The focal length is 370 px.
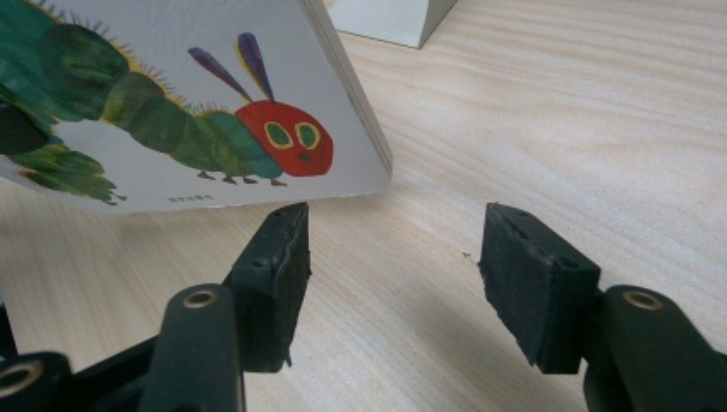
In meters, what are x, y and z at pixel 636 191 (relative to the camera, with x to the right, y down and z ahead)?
(0.098, -0.005, 0.132)

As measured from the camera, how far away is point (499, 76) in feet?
0.575

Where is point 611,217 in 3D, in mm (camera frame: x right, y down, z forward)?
(88, 4, 131)

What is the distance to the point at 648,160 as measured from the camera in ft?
0.442

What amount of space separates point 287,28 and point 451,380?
11.8 centimetres

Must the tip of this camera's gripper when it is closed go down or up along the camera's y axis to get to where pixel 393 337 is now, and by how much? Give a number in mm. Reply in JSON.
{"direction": "down", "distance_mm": 43}

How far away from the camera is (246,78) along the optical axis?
0.337 feet

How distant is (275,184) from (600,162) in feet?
0.414

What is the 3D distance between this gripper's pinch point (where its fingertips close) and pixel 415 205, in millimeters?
52

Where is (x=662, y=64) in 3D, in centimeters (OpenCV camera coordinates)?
(12.1, -5.7, 14.9)

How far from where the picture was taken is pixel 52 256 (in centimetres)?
24.4

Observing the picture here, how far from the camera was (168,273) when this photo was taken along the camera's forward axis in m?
0.199

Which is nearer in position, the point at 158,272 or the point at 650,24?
the point at 650,24

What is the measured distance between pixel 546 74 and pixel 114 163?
0.190m

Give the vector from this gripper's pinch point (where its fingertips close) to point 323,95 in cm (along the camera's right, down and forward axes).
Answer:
(-2.0, -3.8, -0.6)

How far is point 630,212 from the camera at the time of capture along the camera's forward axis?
0.130 meters

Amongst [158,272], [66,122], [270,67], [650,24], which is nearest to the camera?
[270,67]

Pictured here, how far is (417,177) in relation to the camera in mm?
168

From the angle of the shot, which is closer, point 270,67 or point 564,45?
point 270,67

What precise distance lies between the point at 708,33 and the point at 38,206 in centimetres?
40.9

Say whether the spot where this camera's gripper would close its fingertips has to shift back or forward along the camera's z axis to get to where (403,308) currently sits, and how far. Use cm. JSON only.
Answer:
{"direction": "forward", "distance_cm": 3.2}

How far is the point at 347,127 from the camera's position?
11.7 centimetres

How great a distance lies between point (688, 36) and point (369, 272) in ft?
0.526

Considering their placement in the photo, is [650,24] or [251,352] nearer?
[251,352]

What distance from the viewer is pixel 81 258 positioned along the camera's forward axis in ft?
0.762

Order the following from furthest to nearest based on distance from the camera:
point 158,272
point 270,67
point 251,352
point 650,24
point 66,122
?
point 158,272, point 650,24, point 66,122, point 270,67, point 251,352

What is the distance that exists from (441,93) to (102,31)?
0.453 feet
